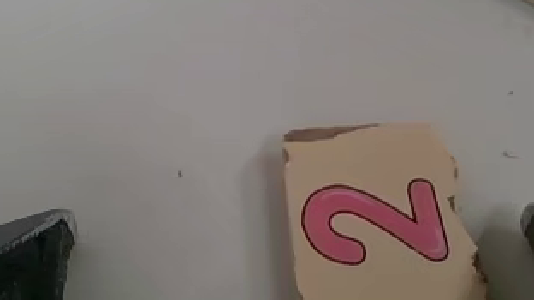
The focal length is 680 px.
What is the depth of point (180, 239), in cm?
10.3
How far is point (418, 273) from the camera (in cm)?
9.8
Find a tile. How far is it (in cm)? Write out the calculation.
Position in the image: (385, 264)
Endpoints: (291, 238), (462, 225)
Apparent size = sqrt((462 - 291)**2 + (238 - 225)**2) = 171 px
Physical size ~ 2.6 cm
Depth = focal length * physical size / apparent size = 680 * 2.6 / 171 = 10.3 cm
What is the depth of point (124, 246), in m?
0.10
